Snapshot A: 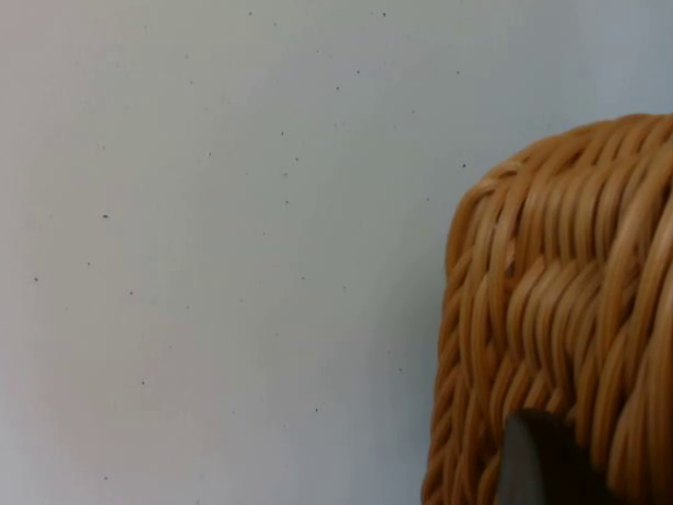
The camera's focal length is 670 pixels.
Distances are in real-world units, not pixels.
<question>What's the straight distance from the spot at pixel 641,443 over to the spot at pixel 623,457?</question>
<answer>0.4 cm</answer>
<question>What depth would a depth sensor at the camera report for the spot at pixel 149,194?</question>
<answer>22.0 cm</answer>
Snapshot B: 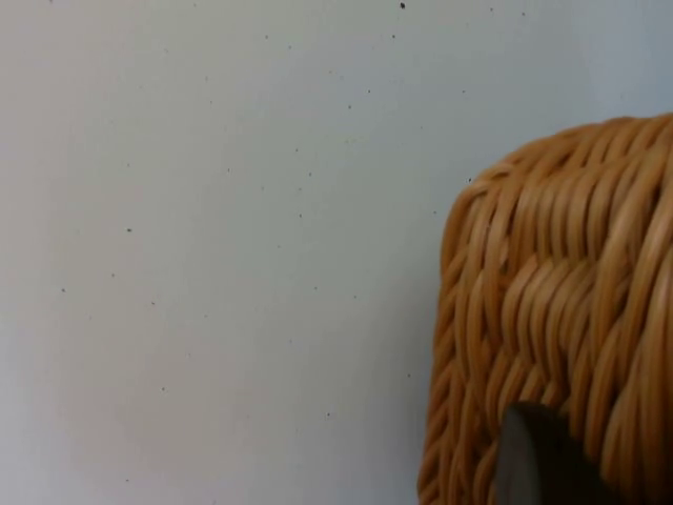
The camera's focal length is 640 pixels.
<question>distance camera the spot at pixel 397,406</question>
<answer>30.3 cm</answer>
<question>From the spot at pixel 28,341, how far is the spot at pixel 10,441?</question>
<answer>3.1 cm</answer>
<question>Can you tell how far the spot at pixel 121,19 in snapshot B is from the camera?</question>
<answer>20.6 cm</answer>
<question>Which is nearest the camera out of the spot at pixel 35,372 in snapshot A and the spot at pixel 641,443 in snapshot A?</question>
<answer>The spot at pixel 641,443 in snapshot A</answer>
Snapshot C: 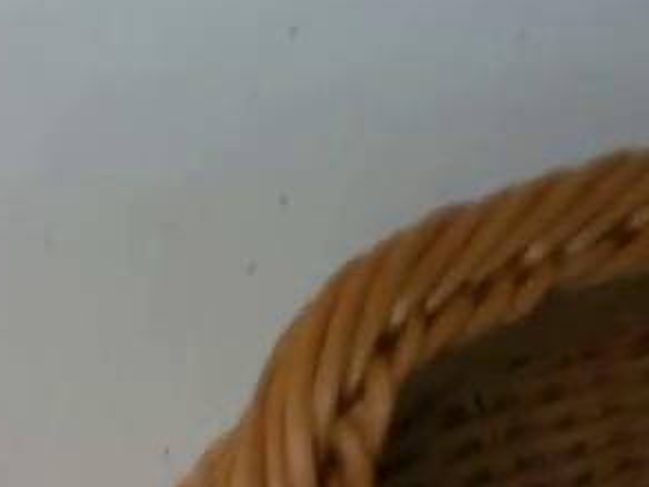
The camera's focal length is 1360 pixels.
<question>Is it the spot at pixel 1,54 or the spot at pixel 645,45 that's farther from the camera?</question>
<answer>The spot at pixel 645,45</answer>
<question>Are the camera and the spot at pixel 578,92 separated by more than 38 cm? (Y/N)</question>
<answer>N</answer>
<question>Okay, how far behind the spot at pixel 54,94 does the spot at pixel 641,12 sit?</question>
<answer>5.6 cm</answer>
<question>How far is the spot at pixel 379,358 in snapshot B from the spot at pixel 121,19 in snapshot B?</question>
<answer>17.1 cm</answer>
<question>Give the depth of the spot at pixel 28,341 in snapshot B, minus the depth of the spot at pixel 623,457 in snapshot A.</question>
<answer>9.7 cm</answer>
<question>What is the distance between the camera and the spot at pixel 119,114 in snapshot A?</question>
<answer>21.1 cm</answer>
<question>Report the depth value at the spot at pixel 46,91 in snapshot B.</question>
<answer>19.3 cm</answer>
